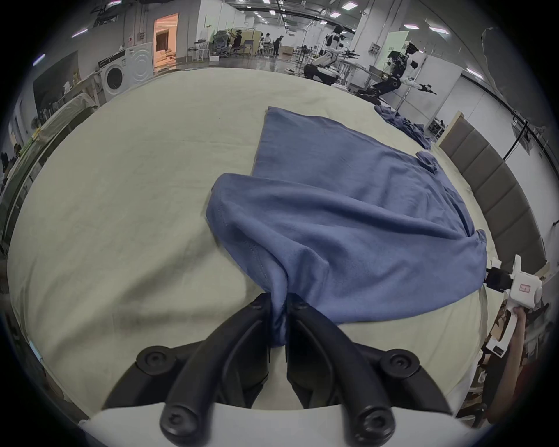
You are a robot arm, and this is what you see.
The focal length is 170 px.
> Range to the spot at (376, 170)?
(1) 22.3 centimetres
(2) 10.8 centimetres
1
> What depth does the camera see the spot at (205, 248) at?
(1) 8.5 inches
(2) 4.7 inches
2
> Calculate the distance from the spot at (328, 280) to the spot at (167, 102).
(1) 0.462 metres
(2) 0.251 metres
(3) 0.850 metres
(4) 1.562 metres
1
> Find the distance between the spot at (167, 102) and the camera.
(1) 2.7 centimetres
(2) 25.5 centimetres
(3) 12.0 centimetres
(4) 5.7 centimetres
2
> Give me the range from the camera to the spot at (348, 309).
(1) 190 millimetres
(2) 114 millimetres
2
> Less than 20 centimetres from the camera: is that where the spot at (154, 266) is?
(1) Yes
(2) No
1
